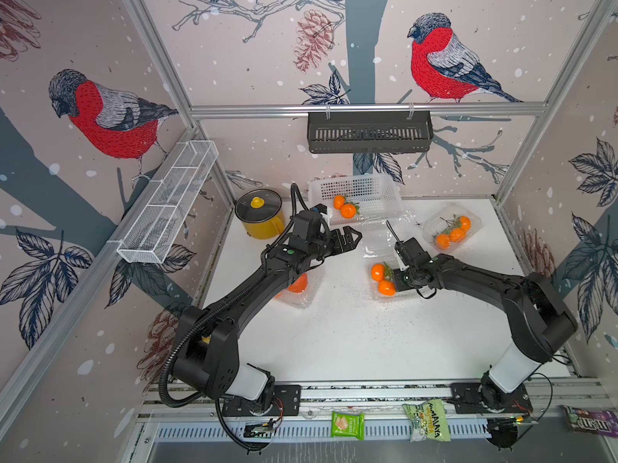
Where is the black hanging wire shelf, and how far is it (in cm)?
(328, 134), 95.5 cm
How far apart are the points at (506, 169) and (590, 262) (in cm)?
51.6
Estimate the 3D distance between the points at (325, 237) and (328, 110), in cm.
44.3
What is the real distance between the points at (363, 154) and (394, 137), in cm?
13.6
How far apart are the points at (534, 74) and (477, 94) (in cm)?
16.7
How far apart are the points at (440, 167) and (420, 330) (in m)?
0.660
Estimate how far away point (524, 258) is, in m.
1.096
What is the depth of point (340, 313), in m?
0.913
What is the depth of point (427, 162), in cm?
115.0
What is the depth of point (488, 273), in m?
0.565
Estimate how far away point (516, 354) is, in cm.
54.0
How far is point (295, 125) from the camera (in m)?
1.018
